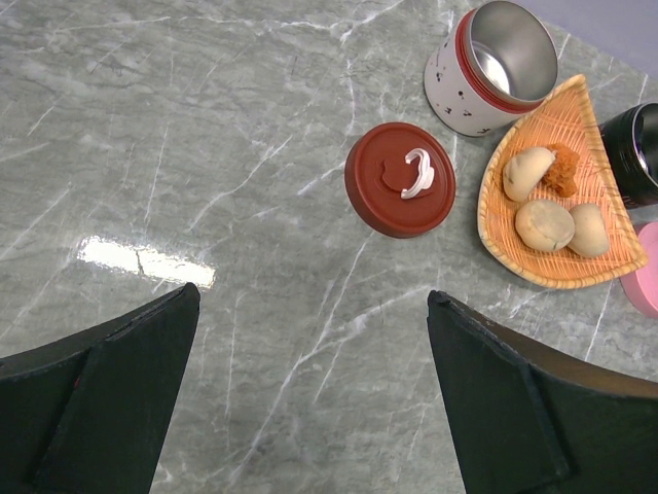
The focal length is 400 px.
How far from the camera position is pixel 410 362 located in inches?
14.95

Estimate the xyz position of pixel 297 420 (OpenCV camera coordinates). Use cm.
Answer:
(-2.5, 14.3, 33.7)

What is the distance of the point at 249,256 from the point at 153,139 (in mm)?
127

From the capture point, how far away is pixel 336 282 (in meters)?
0.369

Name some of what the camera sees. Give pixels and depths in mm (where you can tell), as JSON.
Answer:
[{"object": "white tub", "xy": [491, 67]}, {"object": "red lid", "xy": [401, 192], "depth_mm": 390}, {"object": "orange tray", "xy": [574, 113], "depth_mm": 448}]

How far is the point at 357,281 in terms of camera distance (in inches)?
14.80

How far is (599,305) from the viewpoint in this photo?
1.550 feet

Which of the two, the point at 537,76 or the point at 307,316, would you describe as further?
the point at 537,76

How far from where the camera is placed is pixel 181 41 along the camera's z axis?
360 mm

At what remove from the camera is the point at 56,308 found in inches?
11.58

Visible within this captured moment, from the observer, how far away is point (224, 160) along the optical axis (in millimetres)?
355

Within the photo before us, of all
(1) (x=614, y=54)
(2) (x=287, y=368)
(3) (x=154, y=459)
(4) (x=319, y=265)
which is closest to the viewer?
(3) (x=154, y=459)

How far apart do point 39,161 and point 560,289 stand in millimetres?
524

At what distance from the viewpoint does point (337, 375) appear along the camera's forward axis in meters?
0.355

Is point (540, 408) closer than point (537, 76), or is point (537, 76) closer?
point (540, 408)

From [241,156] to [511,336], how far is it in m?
0.307

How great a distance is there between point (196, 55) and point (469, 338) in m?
0.362

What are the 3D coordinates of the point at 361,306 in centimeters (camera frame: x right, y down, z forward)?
(3.1, 5.2, 37.3)
